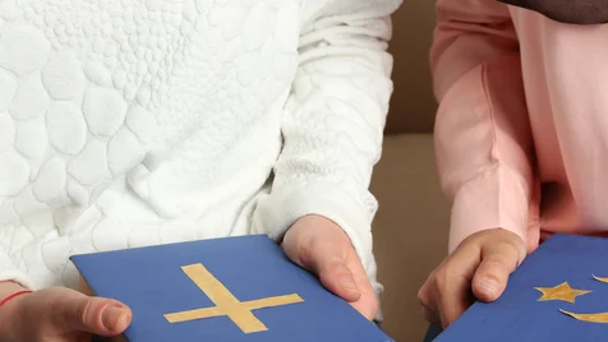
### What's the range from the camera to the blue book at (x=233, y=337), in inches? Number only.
37.3

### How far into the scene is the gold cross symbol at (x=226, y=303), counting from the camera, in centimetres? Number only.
99.1

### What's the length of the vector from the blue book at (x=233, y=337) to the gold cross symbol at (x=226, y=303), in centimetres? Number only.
4.9

